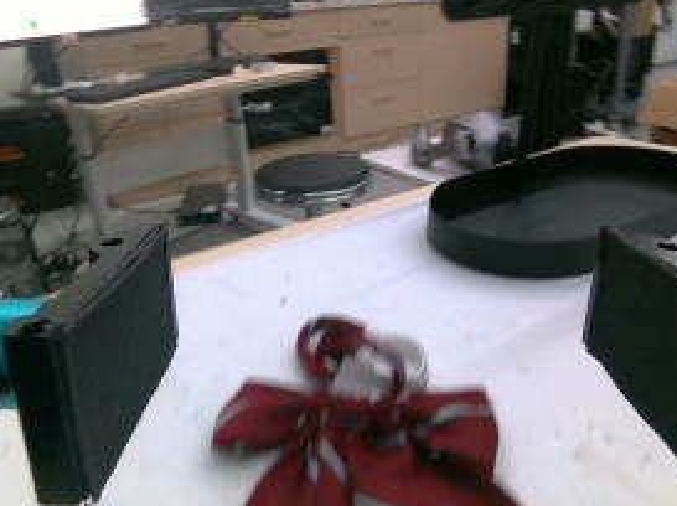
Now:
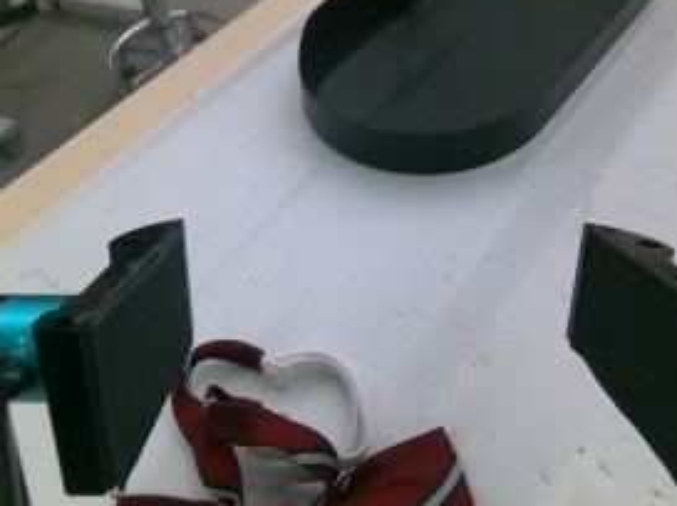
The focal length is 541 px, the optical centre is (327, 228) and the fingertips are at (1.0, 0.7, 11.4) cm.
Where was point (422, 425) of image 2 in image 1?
[470, 385]
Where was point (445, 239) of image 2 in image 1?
[513, 309]
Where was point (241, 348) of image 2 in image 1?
[352, 320]
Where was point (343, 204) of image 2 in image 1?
[443, 282]
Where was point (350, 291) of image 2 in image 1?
[436, 321]
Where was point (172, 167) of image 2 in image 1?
[324, 249]
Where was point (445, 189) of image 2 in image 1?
[520, 286]
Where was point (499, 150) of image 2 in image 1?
[565, 271]
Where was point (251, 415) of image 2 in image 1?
[355, 346]
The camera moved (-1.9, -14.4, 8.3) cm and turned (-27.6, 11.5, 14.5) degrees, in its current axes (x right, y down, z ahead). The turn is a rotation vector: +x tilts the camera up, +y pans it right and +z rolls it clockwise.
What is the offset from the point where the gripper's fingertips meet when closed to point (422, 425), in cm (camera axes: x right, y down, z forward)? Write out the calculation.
Match in image 1: (470, 385)
Lens distortion: small
With the camera's turn undone = (470, 385) rotated by (27.6, -11.5, -14.5) degrees = (357, 94)
Parallax in y = 94 - 425 = -331 px
Pixels from centre = 94 - 228 = -134 px
Depth = (focal length × move down - pixels from centre × move ahead) / parallax = (541 × (-14.4) - (-134) × 8.3) / (-331) = (-7790.4 - (-1112.2)) / (-331) = -6678.2 / (-331) = 20.2 cm
Right of the camera = (x - centre x) × depth / focal length = (422 - 327) × 20.2 / 541 = 3.5 cm
Down from the camera = (y - centre y) × depth / focal length = (425 - 228) × 20.2 / 541 = 7.4 cm
From the fingertips = (right, down, depth) - fingertips = (3.5, 7.4, 20.2) - (1.0, 0.7, 11.4) = (2.5, 6.7, 8.8) cm
Between the fingers? no
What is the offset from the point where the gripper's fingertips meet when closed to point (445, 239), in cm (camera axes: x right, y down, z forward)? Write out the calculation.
Match in image 1: (513, 309)
Lens distortion: small
With the camera's turn undone = (513, 309) rotated by (27.6, -11.5, -14.5) degrees = (385, 8)
Parallax in y = 8 - 239 = -231 px
Pixels from centre = 8 - 228 = -220 px
Depth = (focal length × move down - pixels from centre × move ahead) / parallax = (541 × (-14.4) - (-220) × 8.3) / (-231) = (-7790.4 - (-1826)) / (-231) = -5964.4 / (-231) = 25.8 cm
Right of the camera = (x - centre x) × depth / focal length = (445 - 327) × 25.8 / 541 = 5.6 cm
Down from the camera = (y - centre y) × depth / focal length = (239 - 228) × 25.8 / 541 = 0.5 cm
From the fingertips = (right, down, depth) - fingertips = (5.6, 0.5, 25.8) - (1.0, 0.7, 11.4) = (4.6, -0.2, 14.4) cm
Between the fingers? no
